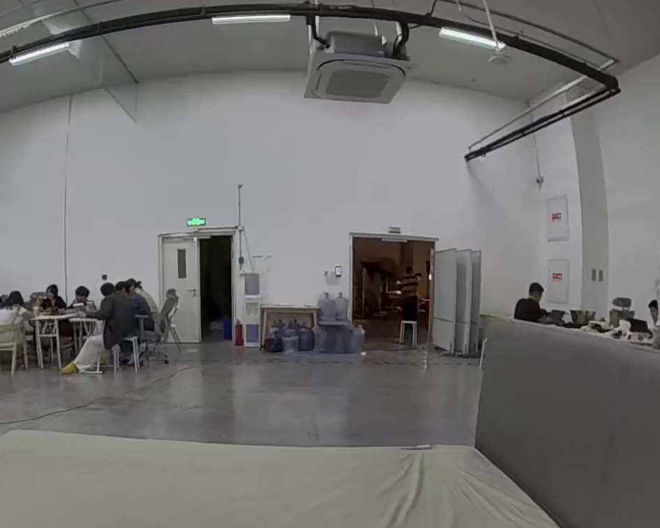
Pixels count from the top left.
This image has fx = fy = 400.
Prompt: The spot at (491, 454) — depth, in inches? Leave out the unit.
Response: 50.6

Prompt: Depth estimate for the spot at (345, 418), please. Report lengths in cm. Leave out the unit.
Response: 329.8

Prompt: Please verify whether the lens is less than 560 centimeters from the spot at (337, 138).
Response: no

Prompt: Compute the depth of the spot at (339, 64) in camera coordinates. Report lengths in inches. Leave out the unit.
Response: 154.0

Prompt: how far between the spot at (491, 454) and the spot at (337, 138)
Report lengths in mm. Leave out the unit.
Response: 6907

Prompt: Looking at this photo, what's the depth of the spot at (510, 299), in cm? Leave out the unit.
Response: 764.6

